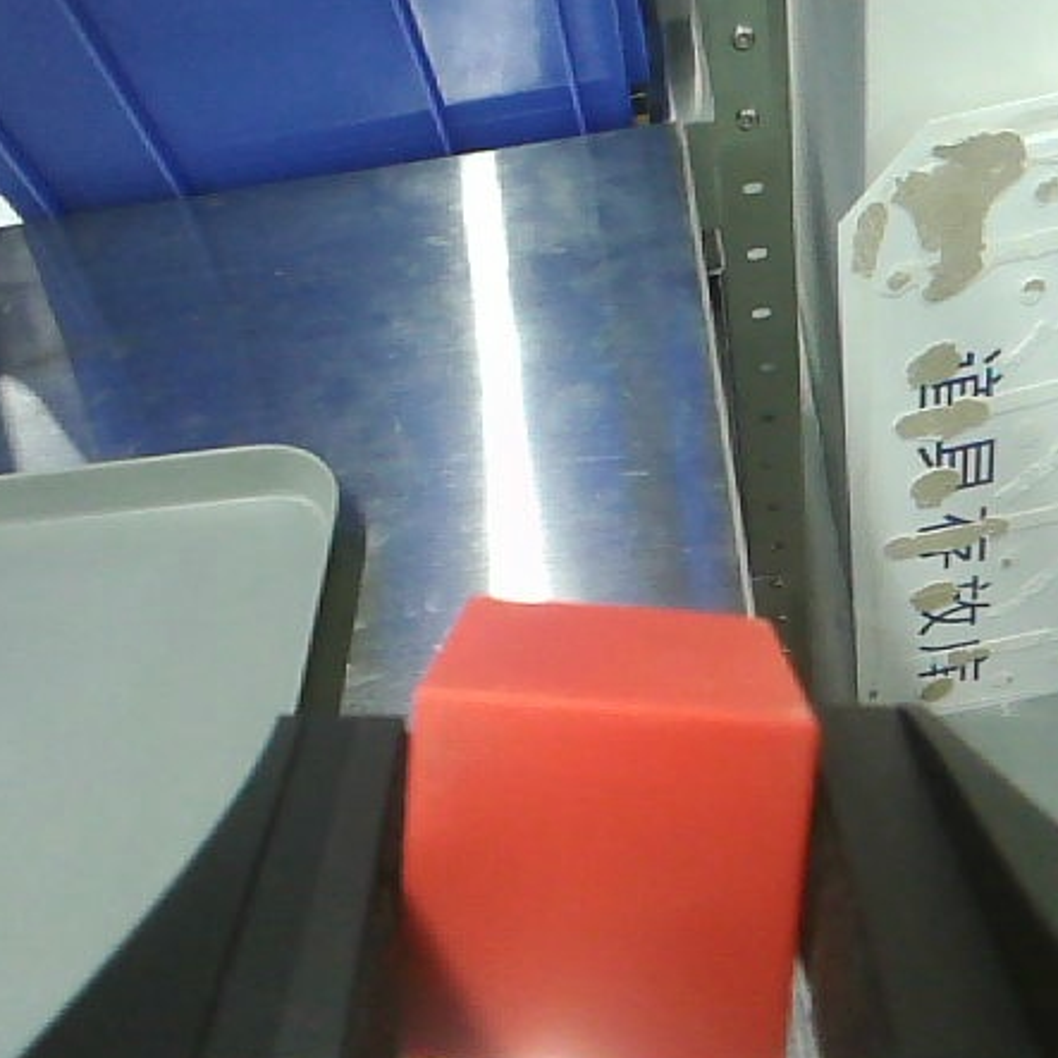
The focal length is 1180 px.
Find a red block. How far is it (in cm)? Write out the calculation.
Location: (612, 760)
Endpoints: (406, 822), (803, 857)
Span in the image = √((803 − 406)² + (857 − 822)²) = 399 px
True span ≈ 3.3 cm
Distance from the camera = focal length × true span / span in the image = 1180 × 3.3 / 399 = 9.8 cm
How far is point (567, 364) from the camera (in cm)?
43.3
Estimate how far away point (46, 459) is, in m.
0.44
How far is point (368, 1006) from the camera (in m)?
0.08
